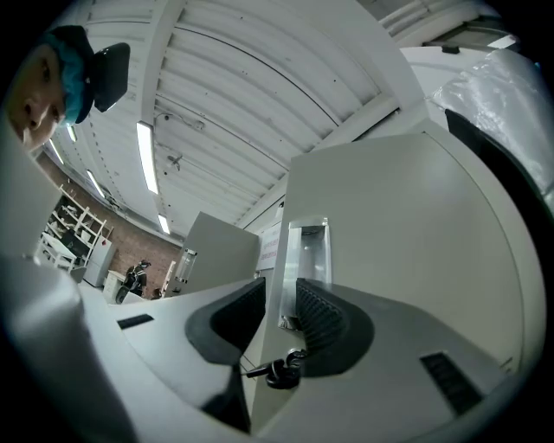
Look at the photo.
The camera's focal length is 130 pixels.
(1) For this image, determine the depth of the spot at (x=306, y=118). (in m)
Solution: I'd estimate 1.028 m.
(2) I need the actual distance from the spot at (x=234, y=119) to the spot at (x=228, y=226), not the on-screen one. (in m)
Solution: Best guess: 1.195 m.
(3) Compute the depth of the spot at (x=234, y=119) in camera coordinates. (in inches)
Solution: I'd estimate 43.1 in.
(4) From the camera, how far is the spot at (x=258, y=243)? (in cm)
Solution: Estimated at 51.6 cm.
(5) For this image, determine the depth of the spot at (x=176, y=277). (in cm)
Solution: Close to 32.2 cm.
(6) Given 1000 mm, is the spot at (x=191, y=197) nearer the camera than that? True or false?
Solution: False.
